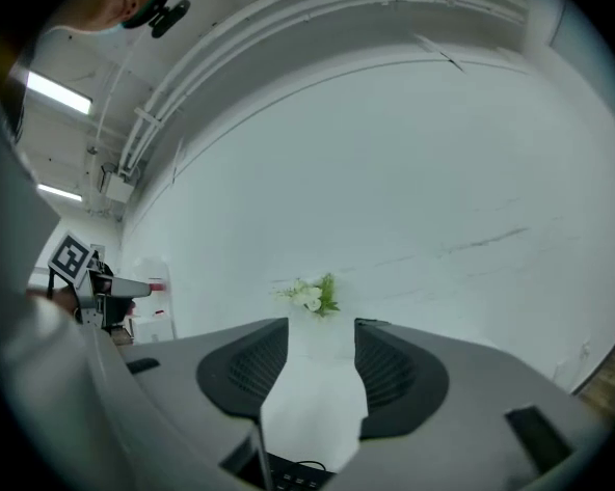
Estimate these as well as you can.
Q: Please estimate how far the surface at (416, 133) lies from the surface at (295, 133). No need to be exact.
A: Roughly 57 cm
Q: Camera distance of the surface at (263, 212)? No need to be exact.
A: Roughly 70 cm
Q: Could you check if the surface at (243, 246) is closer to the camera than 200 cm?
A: Yes
